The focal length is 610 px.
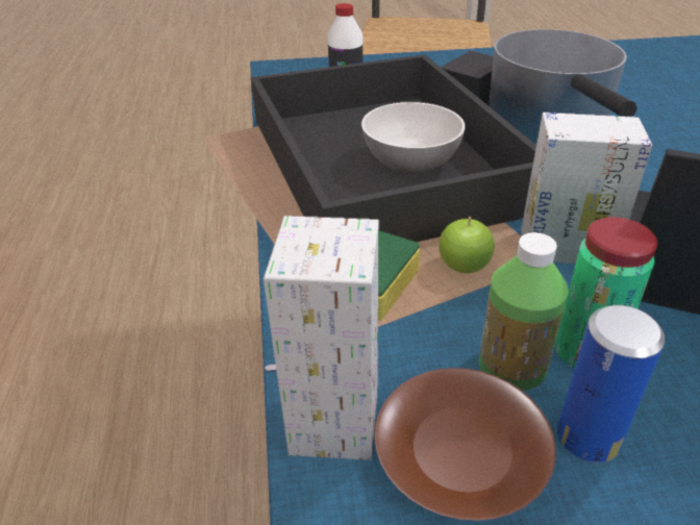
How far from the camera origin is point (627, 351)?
1.377 feet

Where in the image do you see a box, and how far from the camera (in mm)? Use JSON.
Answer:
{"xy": [326, 333], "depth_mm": 423}

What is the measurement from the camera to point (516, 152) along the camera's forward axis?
81.1cm

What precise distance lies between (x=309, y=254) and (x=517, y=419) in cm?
24.7

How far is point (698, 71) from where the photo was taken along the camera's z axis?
1167 mm

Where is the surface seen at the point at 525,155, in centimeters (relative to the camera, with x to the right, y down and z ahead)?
(22.9, -13.9, 79.1)

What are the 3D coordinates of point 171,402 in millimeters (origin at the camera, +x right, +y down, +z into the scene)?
(-417, 328, 1457)

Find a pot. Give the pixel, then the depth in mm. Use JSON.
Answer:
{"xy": [555, 90], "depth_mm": 883}

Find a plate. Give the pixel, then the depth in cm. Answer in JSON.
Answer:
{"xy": [465, 444], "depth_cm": 51.5}

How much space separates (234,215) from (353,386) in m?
1.683

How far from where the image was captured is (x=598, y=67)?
100.1 cm

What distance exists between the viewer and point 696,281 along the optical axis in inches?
23.50

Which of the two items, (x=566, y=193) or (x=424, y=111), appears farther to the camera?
(x=424, y=111)

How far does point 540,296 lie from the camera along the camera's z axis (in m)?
0.499

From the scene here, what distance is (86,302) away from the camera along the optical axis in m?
1.743

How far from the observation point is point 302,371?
1.473 ft

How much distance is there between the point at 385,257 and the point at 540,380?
0.204 meters

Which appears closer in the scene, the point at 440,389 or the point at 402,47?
the point at 440,389

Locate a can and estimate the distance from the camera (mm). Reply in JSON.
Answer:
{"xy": [608, 381], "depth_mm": 440}

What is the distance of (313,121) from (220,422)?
0.752 meters
